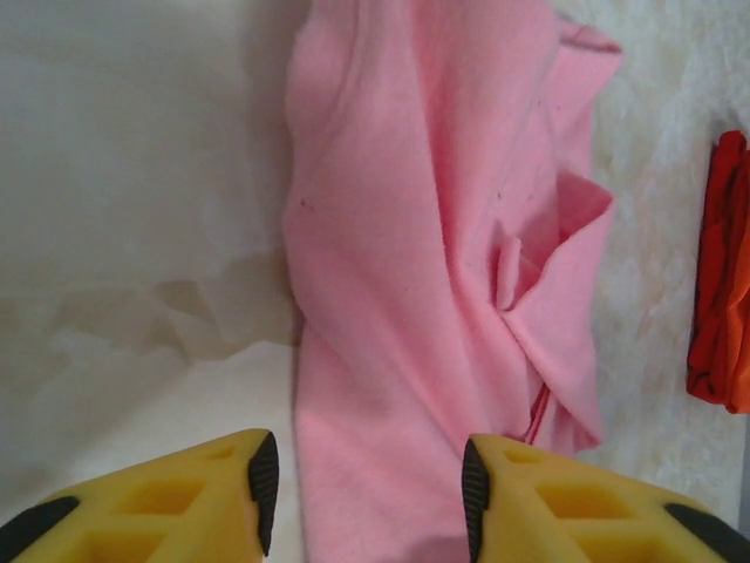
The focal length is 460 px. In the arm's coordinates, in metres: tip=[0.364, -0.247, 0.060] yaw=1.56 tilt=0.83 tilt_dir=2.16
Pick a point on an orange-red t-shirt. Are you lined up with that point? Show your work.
Orange-red t-shirt: at (716, 282)
Going straight down, the gripper lands at: (266, 407)
Error right in the picture ≈ 0.368 m
Error up in the picture ≈ 0.030 m
Picture right, in the arm's axes = (cos(yaw), sin(yaw)) = (cos(1.56), sin(1.56)) = (0.011, 1.000)
Picture up, in the arm's axes = (-sin(yaw), cos(yaw)) = (-1.000, 0.011)
Move = error right × picture right + error up × picture up = 0.368 × (0.011, 1.000) + 0.030 × (-1.000, 0.011) = (-0.026, 0.368) m
Goal = tip + move = (0.364, -0.247) + (-0.026, 0.368) = (0.338, 0.121) m
Length of the move = √((-0.026)² + 0.368²) = 0.369 m
Lined up (within 0.02 m)? 0.369 ≥ 0.02, so no
